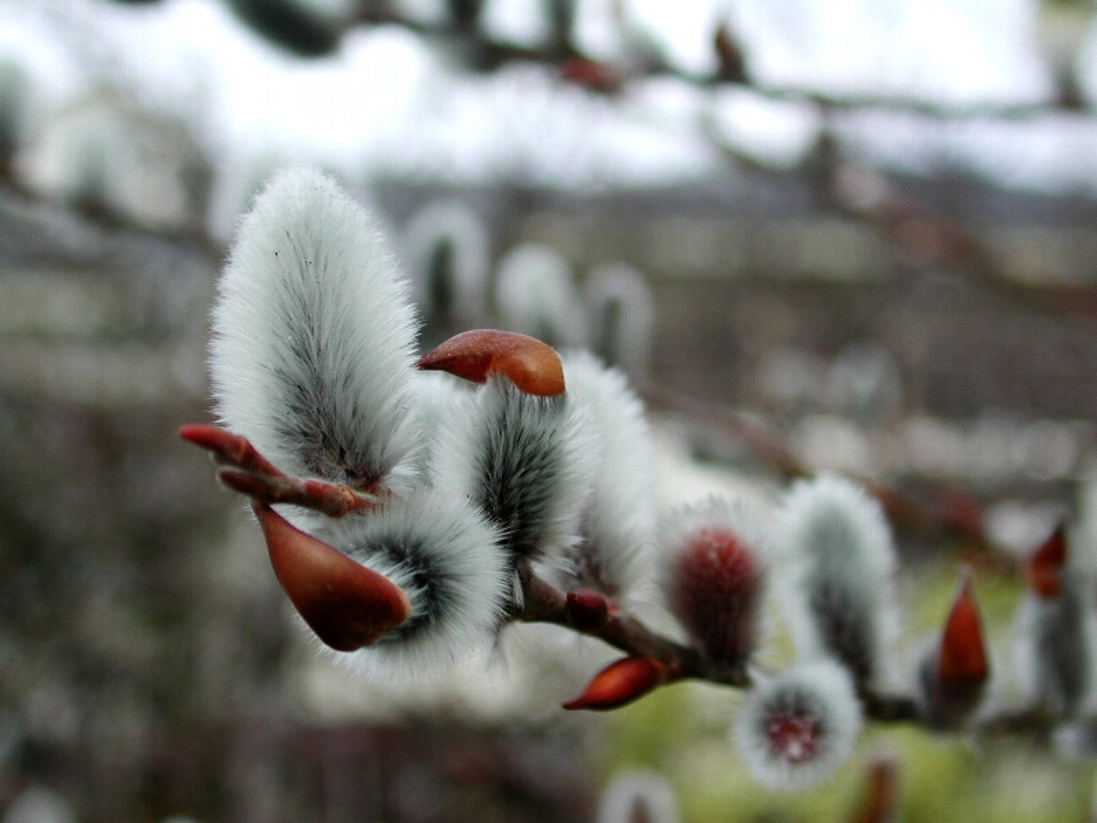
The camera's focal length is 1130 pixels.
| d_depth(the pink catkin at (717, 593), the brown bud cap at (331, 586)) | 32 millimeters |
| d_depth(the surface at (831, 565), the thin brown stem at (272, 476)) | 41 millimeters |
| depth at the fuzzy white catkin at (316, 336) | 75 millimeters |
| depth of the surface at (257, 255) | 74 millimeters |
